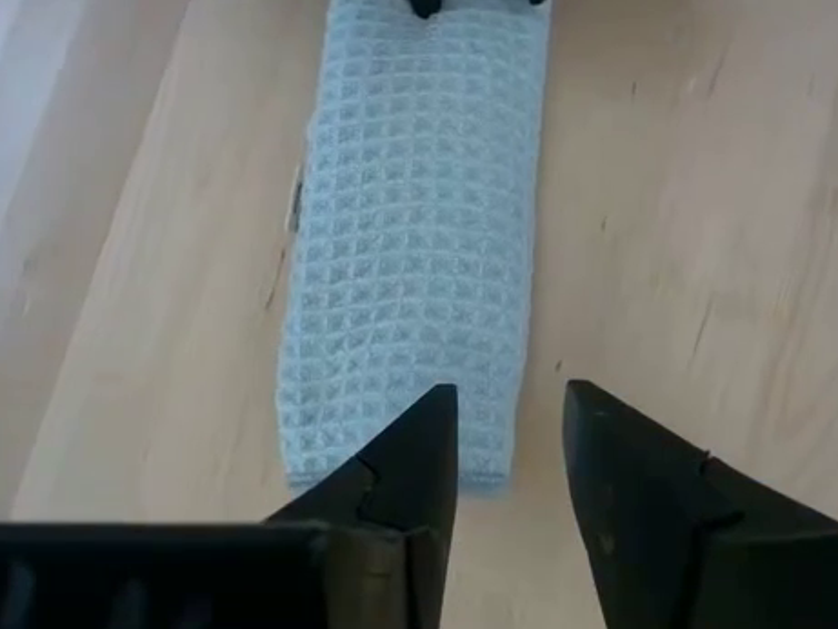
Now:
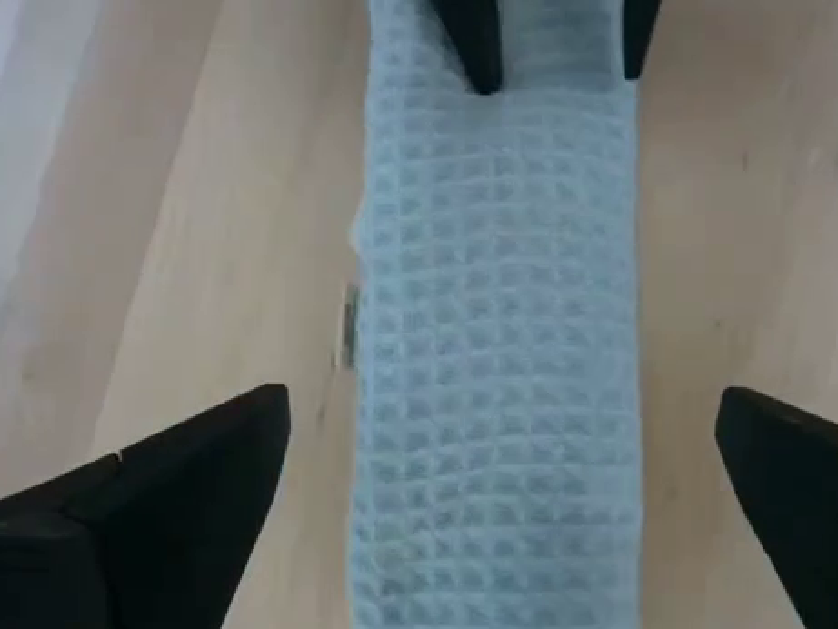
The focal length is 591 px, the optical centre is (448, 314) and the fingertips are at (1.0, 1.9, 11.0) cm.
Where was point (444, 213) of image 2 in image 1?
[375, 98]
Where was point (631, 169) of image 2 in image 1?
[539, 80]
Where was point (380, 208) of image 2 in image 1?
[327, 94]
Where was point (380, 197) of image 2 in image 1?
[327, 86]
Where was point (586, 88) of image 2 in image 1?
[501, 10]
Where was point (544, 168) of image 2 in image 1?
[458, 68]
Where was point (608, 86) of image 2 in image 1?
[520, 9]
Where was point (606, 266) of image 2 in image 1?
[505, 145]
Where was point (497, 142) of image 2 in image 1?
[425, 49]
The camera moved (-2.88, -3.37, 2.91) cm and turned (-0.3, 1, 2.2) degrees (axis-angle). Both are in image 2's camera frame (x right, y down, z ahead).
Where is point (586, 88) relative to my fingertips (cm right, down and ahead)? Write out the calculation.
In image 1: (501, 10)
Lens distortion: small
With the camera's turn undone = (501, 10) rotated by (0.3, -1, -2.2) degrees = (479, 5)
Disparity in x = 479 - 586 = -107 px
Pixels from centre = 479 - 448 = 31 px
Depth = (focal length × move right - pixels from centre × move ahead) / disparity = (591 × (-2.88) - 31 × 2.91) / (-107) = (-1702.08 - 90.21) / (-107) = -1792.29 / (-107) = 16.8 cm
Right of the camera = (x - centre x) × depth / focal length = (586 - 448) × 16.8 / 591 = 3.9 cm
Down from the camera = (y - centre y) × depth / focal length = (88 - 314) × 16.8 / 591 = -6.4 cm
Offset = (right, down, depth) - fingertips = (3.9, -6.4, 16.8) - (1.0, 1.9, 11.0) = (2.9, -8.3, 5.8) cm
Between the fingers? no
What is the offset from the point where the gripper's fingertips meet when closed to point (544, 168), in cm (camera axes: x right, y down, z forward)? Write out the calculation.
In image 1: (458, 68)
Lens distortion: small
With the camera's turn undone = (458, 68) rotated by (0.3, -1, -2.2) degrees = (438, 64)
Disparity in x = 438 - 544 = -106 px
Pixels from centre = 438 - 448 = -10 px
Depth = (focal length × move right - pixels from centre × move ahead) / disparity = (591 × (-2.88) - (-10) × 2.91) / (-106) = (-1702.08 - (-29.1)) / (-106) = -1672.98 / (-106) = 15.8 cm
Right of the camera = (x - centre x) × depth / focal length = (544 - 448) × 15.8 / 591 = 2.6 cm
Down from the camera = (y - centre y) × depth / focal length = (168 - 314) × 15.8 / 591 = -3.9 cm
Offset = (right, down, depth) - fingertips = (2.6, -3.9, 15.8) - (1.0, 1.9, 11.0) = (1.6, -5.8, 4.8) cm
Between the fingers? no
